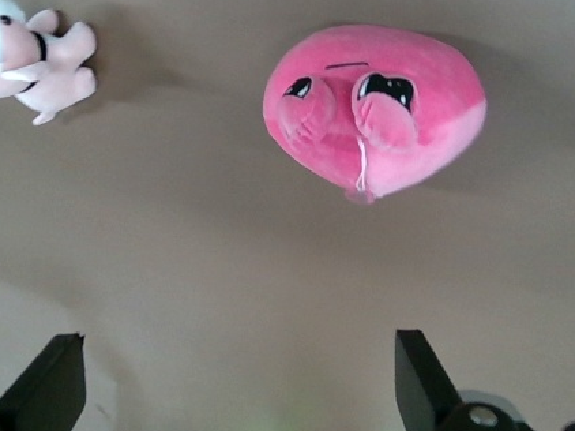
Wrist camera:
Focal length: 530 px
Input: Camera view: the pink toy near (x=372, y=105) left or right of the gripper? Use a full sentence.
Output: With respect to the fingers, the pink toy near (x=372, y=105) is located on the right.
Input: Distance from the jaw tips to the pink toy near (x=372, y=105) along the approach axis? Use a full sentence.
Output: Only counting the approach direction, the pink toy near (x=372, y=105) is forward of the fingertip plane by 19.8 cm.
